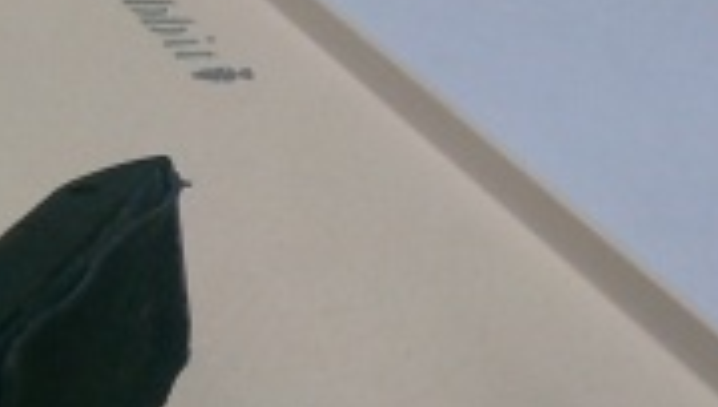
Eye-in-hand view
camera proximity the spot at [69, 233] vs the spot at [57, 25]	The spot at [69, 233].
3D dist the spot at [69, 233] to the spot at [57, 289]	1.0 cm.
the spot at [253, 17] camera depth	32.0 cm.
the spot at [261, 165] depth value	26.2 cm.
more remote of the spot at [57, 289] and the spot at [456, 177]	The spot at [456, 177].
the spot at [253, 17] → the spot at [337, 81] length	4.6 cm.
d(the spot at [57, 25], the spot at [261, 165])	9.2 cm.
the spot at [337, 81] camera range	29.9 cm.
